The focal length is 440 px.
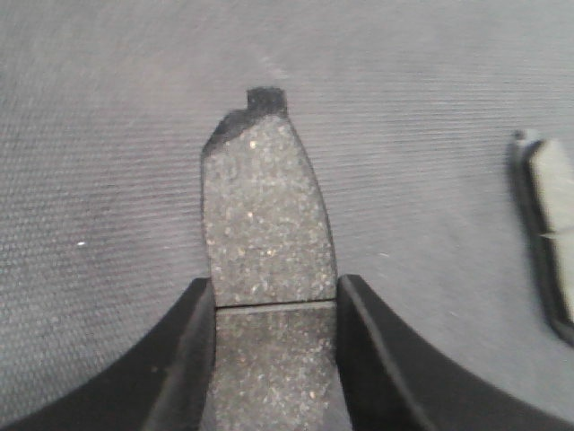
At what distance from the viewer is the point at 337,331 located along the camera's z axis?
0.116 meters

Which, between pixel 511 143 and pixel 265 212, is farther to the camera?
pixel 511 143

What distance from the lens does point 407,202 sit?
21.0 cm

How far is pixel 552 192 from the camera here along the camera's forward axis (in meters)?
0.237

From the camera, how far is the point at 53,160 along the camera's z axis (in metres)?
0.151

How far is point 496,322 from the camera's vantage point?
0.221 m

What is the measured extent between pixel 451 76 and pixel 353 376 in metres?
0.190

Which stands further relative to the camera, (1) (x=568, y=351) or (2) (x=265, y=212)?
(1) (x=568, y=351)

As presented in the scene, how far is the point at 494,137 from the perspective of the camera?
0.800 ft

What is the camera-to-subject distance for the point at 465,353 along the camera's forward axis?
21.0 cm

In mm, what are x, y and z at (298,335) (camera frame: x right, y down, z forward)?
(6, 37, 118)

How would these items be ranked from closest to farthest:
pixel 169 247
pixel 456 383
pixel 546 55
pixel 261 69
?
pixel 456 383 < pixel 169 247 < pixel 261 69 < pixel 546 55

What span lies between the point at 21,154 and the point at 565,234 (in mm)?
254

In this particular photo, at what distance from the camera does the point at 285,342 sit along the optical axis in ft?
0.385

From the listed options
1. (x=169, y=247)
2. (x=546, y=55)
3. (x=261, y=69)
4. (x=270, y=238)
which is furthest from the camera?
(x=546, y=55)

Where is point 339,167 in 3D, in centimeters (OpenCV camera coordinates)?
(2.8, -1.3, 19.8)

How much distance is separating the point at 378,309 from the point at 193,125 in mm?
105

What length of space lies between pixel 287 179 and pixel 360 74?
116 mm

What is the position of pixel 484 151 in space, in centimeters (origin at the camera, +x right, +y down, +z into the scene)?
(11.1, -2.4, 23.9)

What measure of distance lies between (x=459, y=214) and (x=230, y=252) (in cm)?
14.8

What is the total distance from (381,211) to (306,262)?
0.095 meters

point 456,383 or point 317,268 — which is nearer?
point 456,383

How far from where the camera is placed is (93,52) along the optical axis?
0.534 feet
